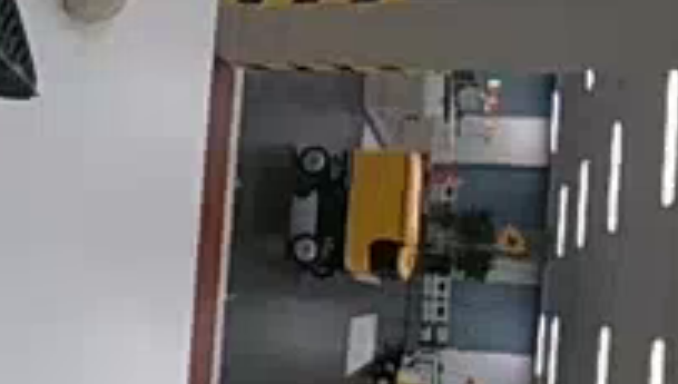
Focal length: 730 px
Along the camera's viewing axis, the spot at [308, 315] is 4.98 m out.
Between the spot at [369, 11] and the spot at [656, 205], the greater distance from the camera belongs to the spot at [656, 205].
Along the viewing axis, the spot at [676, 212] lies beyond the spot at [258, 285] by 2.39 m.
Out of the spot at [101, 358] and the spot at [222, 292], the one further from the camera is the spot at [222, 292].
